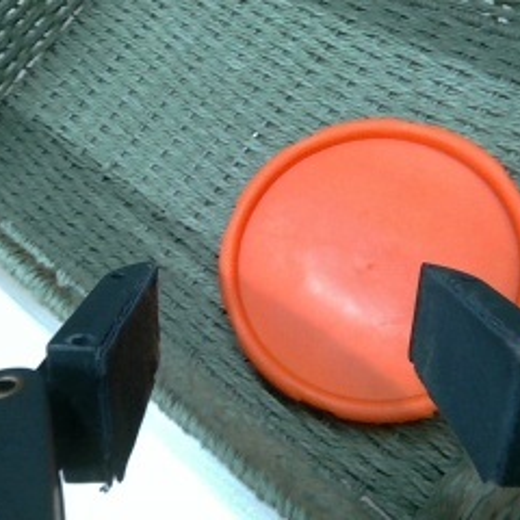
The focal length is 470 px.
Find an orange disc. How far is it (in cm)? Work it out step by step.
Position in the image: (382, 261)
Edges: (261, 374), (486, 154)
Size in pixels = sqrt((486 - 261)**2 + (374 - 154)**2) = 315 px
Real size ~ 15.0 cm
Distance = focal length * real size / size in pixels = 470 * 15.0 / 315 = 22.4 cm
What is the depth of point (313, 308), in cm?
23.1
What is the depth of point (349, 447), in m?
0.222
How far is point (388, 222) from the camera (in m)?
0.234
